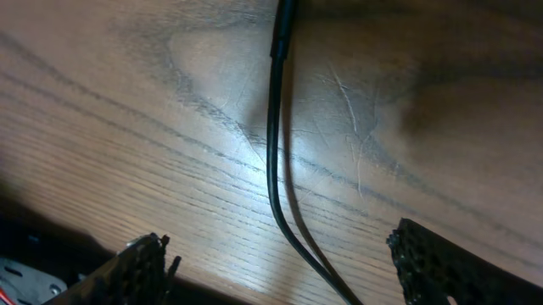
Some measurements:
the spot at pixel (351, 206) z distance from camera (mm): 138
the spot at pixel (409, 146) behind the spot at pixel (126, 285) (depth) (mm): 43
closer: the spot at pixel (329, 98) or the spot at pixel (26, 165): spot at pixel (329, 98)
